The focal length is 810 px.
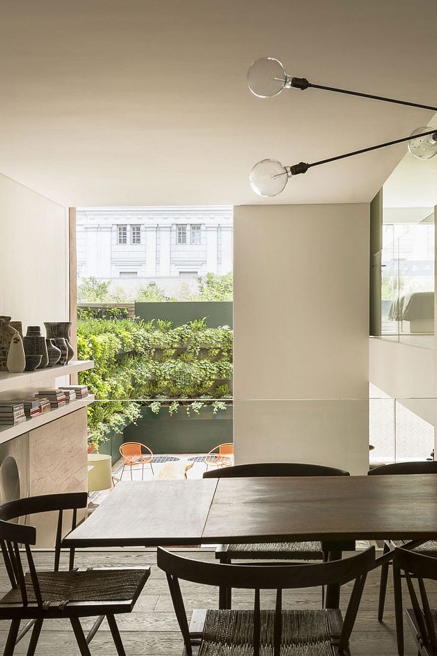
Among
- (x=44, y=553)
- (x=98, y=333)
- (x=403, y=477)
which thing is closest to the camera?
(x=403, y=477)

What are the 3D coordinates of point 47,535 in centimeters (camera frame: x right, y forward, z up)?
(-160, 753, -194)

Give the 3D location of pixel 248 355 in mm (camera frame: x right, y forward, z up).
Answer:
(323, 8604, -291)

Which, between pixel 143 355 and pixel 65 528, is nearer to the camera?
pixel 65 528

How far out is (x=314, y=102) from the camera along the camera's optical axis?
4736 millimetres

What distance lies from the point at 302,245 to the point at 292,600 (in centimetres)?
546

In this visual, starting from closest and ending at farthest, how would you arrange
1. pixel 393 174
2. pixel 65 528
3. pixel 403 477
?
1. pixel 403 477
2. pixel 65 528
3. pixel 393 174

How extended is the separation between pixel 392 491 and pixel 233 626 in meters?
0.89

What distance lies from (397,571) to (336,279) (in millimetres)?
5978

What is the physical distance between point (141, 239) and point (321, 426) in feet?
68.9

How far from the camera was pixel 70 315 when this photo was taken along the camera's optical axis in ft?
30.0

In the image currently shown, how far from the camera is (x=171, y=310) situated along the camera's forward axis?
16.6m

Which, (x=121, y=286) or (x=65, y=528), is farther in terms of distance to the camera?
(x=121, y=286)

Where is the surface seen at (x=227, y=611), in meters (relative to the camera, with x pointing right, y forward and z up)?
(0.03, 2.42, -0.86)

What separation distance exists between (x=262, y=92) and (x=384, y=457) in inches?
116

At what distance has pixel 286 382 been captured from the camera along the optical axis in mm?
8606

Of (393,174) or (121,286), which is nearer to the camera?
(393,174)

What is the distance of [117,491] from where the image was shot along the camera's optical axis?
3.04 m

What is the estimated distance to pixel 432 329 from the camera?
230 inches

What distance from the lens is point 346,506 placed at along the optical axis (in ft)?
8.69

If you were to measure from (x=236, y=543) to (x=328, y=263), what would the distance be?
6.49m

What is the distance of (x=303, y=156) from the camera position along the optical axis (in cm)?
615

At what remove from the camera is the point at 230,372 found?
1653 centimetres
